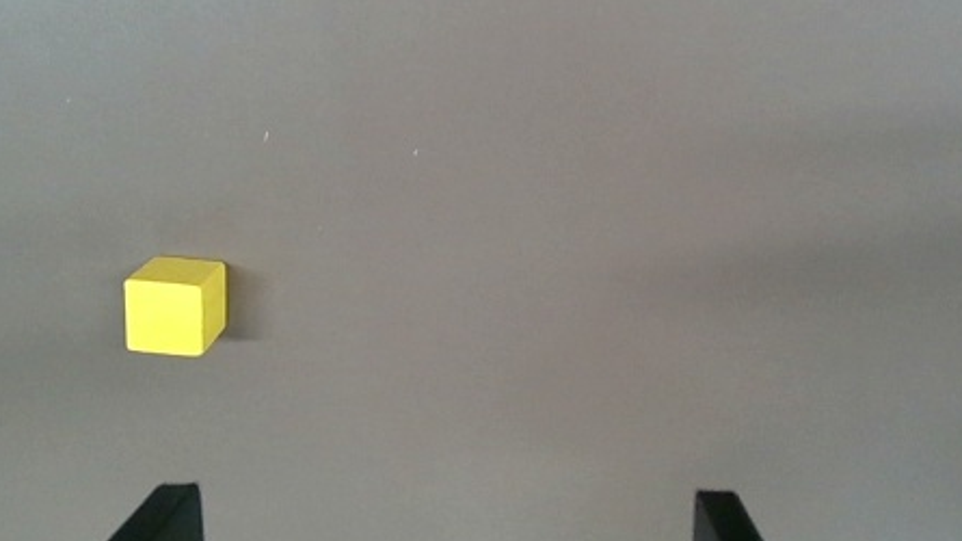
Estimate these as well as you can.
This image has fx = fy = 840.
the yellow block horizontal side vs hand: Left.
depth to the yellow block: 21 inches.
